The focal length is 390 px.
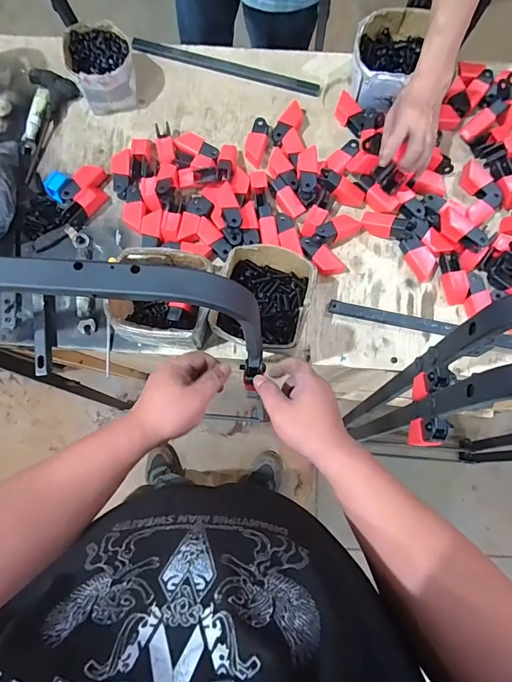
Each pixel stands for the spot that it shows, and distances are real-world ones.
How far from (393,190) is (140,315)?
1.560ft

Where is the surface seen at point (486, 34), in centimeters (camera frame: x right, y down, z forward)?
(118.8, -157.8, 200.8)

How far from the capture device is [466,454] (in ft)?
4.365

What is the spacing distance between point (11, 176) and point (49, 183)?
85mm

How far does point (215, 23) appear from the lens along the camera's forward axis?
1.033 metres

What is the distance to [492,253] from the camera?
67.1 centimetres

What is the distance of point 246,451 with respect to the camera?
4.432ft

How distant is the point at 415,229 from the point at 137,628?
0.671m

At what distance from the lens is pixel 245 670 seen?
0.221 meters

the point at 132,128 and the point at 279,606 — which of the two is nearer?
the point at 279,606

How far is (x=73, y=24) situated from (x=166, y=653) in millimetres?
966

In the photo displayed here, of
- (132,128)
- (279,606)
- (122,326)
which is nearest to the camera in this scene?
(279,606)

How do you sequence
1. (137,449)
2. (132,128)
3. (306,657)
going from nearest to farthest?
(306,657) → (137,449) → (132,128)

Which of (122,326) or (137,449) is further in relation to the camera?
(122,326)

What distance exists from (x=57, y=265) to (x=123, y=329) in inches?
9.73

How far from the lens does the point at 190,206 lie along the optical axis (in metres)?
0.683

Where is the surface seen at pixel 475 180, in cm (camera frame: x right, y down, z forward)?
(40.1, -29.3, 71.1)

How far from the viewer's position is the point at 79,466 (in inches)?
14.50

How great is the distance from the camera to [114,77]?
69.1 centimetres

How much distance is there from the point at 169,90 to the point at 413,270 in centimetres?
58.4

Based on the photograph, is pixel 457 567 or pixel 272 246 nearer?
pixel 457 567

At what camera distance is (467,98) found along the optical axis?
738mm

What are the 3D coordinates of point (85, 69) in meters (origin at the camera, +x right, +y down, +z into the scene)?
(-0.309, -0.491, 0.705)
